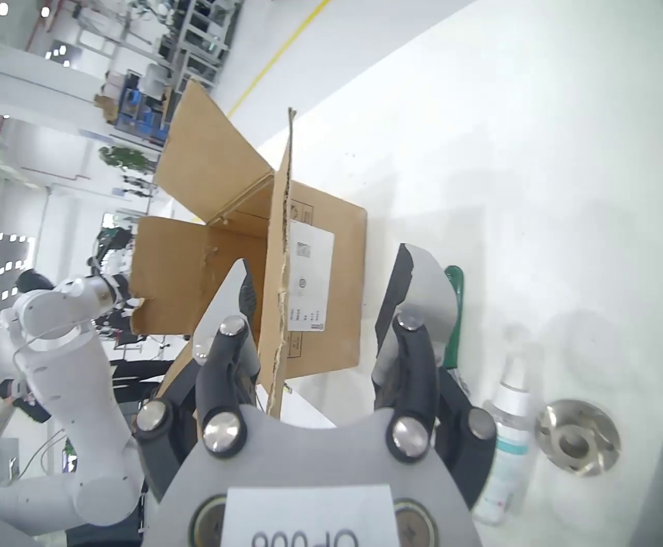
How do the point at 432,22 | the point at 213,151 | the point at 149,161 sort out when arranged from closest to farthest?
1. the point at 213,151
2. the point at 432,22
3. the point at 149,161

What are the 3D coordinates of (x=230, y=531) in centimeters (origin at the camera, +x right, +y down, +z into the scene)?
(-1.7, 5.0, 4.2)

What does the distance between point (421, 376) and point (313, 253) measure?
24.2cm

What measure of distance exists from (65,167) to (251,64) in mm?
5498

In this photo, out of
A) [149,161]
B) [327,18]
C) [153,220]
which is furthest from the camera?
[149,161]

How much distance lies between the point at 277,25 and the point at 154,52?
3.61 m

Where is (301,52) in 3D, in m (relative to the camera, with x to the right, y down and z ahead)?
(-0.178, -1.707, 1.938)

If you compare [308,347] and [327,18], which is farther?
[327,18]

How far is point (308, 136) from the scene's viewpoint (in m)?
0.53

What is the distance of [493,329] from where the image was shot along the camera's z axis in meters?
0.23

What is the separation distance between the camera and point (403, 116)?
339 millimetres

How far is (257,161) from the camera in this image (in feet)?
1.01

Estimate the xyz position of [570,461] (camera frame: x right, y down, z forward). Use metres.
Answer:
(0.180, 0.144, 0.157)

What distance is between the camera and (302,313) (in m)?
0.30

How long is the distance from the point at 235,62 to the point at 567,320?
4.67 m

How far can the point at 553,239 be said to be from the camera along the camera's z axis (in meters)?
0.20

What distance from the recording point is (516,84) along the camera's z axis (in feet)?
0.76

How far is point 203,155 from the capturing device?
1.106 feet

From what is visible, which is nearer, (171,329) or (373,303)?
(373,303)

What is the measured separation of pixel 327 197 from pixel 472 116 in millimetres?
188

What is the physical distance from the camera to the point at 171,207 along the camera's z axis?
80.02 inches

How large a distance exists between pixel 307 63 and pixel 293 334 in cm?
223.8

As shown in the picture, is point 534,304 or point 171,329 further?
point 171,329
